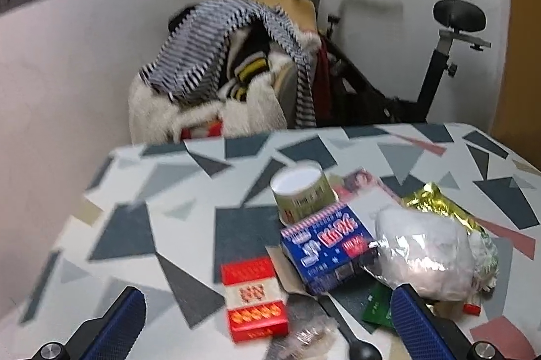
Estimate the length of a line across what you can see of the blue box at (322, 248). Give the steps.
Real size ≈ 8.6 cm
Endpoints: (294, 266), (363, 224)
Apparent size = √((363 - 294)² + (266 - 224)²) = 81 px
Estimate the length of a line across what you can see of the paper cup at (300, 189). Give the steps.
Real size ≈ 7.2 cm
Endpoints: (276, 202), (326, 177)
Apparent size = √((326 - 276)² + (202 - 177)²) = 56 px
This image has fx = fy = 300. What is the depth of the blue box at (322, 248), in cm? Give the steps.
Distance from the camera = focal length · real size / apparent size = 300 · 8.6 / 81 = 31.9 cm
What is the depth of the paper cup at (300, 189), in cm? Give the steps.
Distance from the camera = focal length · real size / apparent size = 300 · 7.2 / 56 = 38.6 cm
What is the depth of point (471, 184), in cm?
45.2
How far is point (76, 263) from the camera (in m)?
0.37
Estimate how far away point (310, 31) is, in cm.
89.8
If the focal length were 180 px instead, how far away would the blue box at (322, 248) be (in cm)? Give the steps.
Distance from the camera = focal length · real size / apparent size = 180 · 8.6 / 81 = 19.1 cm
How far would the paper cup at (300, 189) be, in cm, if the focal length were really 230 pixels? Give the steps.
Distance from the camera = focal length · real size / apparent size = 230 · 7.2 / 56 = 29.6 cm
